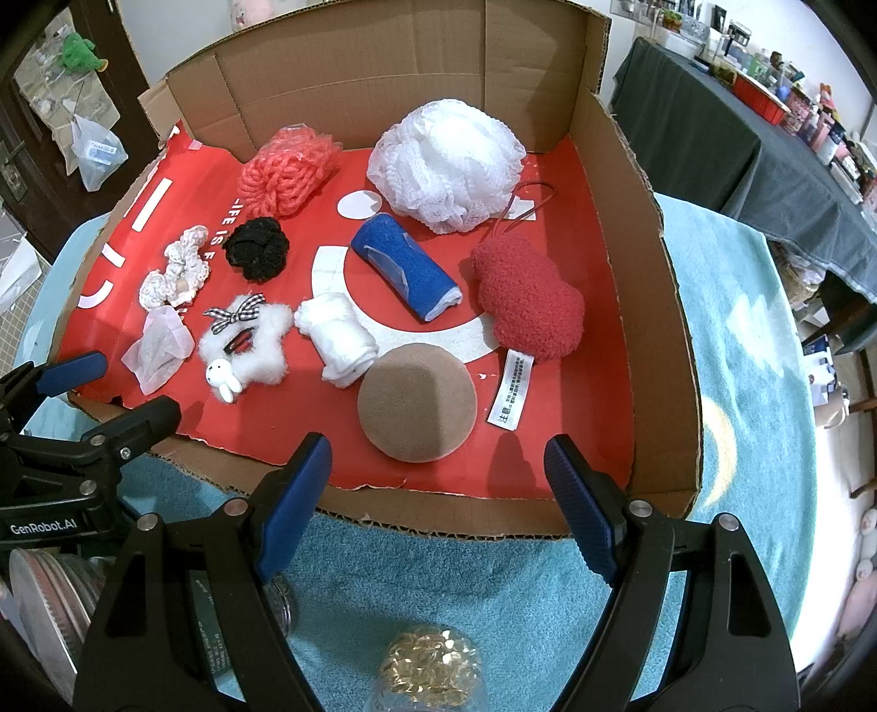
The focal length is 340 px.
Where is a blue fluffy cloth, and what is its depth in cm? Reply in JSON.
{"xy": [382, 243], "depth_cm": 17.9}
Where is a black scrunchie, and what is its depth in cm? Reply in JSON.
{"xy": [257, 246], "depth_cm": 17.2}
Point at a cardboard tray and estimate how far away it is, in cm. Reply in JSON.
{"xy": [342, 68], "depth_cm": 17.9}
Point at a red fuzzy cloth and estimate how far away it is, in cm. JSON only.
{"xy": [537, 313], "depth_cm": 14.3}
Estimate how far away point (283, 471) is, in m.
0.08
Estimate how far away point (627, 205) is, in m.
0.13
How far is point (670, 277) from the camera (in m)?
0.10
